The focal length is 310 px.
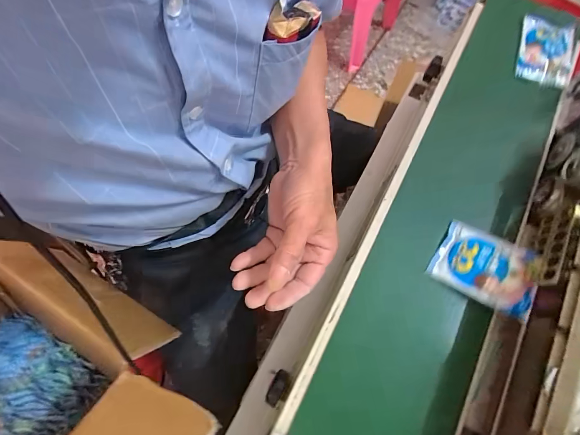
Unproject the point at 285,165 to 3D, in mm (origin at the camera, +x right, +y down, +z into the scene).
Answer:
(-5, -55, 331)

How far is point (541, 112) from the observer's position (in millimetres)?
428

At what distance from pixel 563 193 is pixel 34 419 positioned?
2.280ft

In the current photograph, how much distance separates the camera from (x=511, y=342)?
0.30 meters

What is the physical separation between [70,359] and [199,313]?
0.20 metres

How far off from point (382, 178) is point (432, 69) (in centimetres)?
19.4

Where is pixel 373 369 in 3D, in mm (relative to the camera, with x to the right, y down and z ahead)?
(104, 191, 392)

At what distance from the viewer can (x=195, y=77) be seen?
20.3 centimetres

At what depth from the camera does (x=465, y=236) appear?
34.9 cm

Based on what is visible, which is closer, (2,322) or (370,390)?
(370,390)

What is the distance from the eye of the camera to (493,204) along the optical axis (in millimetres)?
380

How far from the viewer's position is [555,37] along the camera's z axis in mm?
444

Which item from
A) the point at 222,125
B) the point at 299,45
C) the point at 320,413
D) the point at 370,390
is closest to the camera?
the point at 299,45

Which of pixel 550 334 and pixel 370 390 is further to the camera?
pixel 370 390

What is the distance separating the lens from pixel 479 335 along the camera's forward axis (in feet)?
1.08

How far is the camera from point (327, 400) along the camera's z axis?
431mm

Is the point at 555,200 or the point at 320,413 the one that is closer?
the point at 555,200

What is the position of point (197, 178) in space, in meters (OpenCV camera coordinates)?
(-0.087, -0.036, 0.292)

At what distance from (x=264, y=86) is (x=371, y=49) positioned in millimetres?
1488

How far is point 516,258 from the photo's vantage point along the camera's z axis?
1.079 ft

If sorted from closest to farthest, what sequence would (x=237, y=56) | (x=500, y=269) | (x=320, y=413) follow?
(x=237, y=56) → (x=500, y=269) → (x=320, y=413)

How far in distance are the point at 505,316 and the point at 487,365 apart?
0.05m

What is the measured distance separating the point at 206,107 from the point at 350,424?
1.325ft
